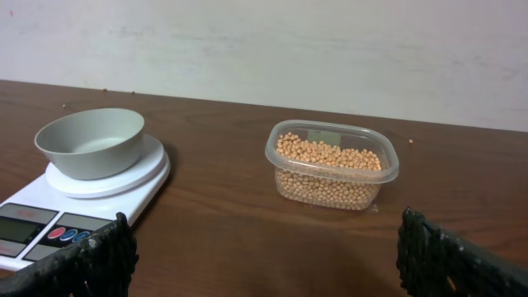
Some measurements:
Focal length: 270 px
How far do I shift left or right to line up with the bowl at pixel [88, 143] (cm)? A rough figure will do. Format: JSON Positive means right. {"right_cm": -24}
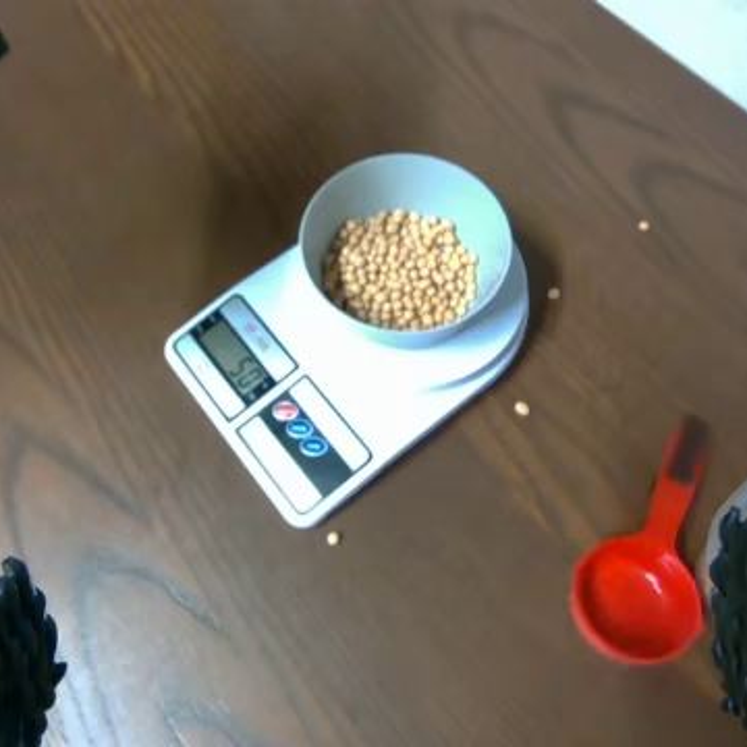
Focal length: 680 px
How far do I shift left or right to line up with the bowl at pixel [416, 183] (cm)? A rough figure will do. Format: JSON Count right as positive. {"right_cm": 3}
